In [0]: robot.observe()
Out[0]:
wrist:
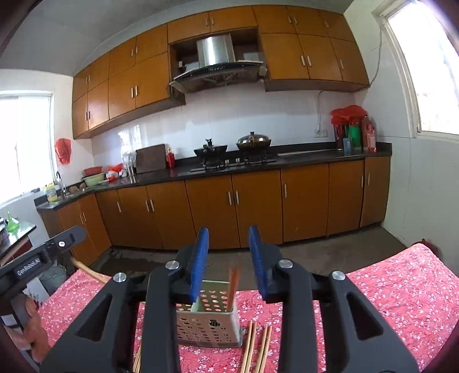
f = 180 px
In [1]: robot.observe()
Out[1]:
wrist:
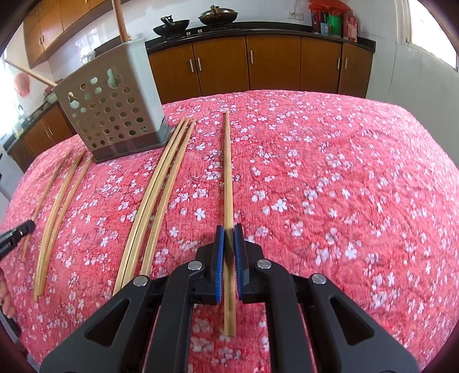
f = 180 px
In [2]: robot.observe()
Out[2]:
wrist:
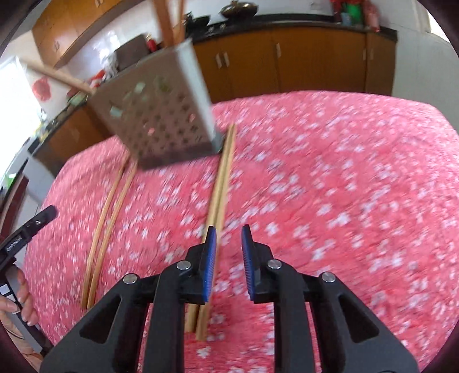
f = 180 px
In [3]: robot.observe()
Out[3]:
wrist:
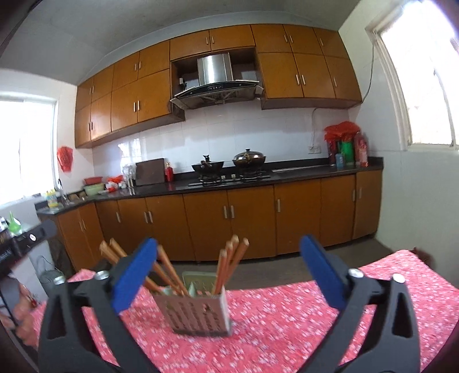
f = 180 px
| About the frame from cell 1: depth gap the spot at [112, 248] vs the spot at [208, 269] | 0.05 m. |
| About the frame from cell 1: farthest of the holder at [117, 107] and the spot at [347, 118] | The spot at [347, 118]. |
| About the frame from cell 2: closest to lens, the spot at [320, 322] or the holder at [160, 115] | The spot at [320, 322]. |
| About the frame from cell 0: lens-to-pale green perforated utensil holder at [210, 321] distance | 0.19 m. |
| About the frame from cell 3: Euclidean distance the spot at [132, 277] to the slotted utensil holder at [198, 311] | 0.24 m. |
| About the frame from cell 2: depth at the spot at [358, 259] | 0.11 m. |
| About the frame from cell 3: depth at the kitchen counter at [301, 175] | 1.39 m. |
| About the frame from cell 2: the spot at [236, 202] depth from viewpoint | 0.17 m. |
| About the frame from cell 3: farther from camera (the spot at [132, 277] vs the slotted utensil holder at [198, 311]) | The slotted utensil holder at [198, 311]. |
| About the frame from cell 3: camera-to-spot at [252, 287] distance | 1.18 m. |
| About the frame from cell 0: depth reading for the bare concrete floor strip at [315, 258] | 1.23 m. |
